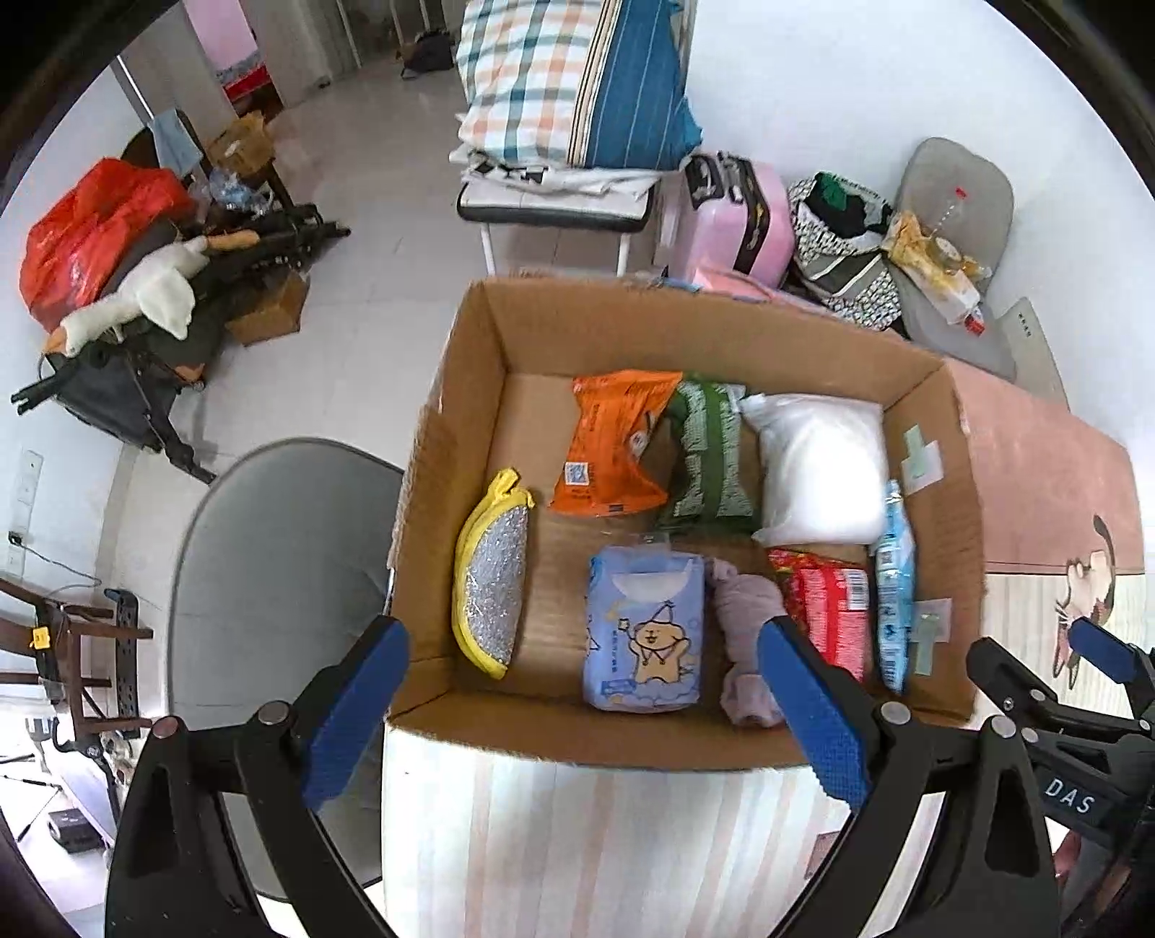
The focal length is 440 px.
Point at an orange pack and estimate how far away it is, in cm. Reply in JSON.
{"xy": [613, 439], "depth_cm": 25.7}
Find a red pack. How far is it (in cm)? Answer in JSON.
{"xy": [831, 605], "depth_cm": 23.4}
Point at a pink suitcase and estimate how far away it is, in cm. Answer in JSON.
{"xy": [737, 216], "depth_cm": 69.6}
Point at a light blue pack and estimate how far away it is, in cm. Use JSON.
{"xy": [893, 570], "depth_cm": 24.0}
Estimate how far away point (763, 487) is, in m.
0.274
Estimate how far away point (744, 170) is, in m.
0.723
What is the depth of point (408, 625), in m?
0.190
